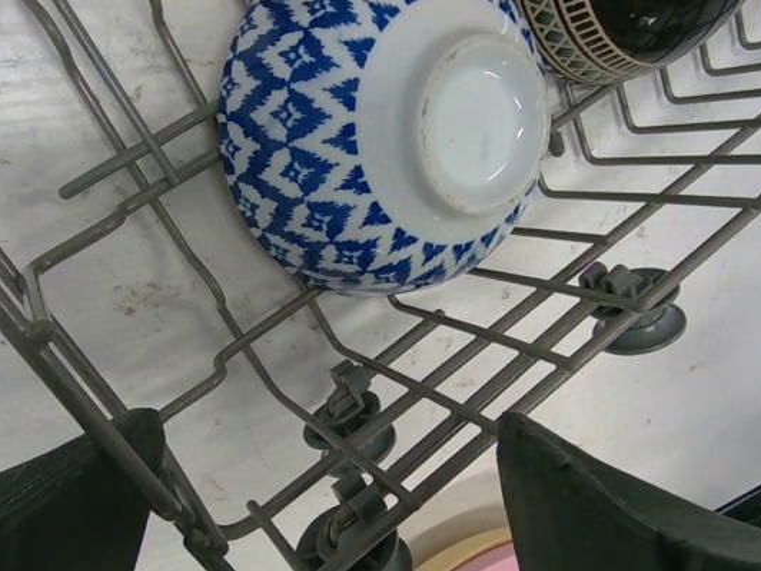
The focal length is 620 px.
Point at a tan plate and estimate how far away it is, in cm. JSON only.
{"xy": [472, 547], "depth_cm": 28.4}
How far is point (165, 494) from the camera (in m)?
0.128
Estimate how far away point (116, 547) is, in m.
0.120
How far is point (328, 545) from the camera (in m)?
0.151
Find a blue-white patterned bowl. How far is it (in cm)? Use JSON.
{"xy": [385, 110], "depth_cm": 16.1}
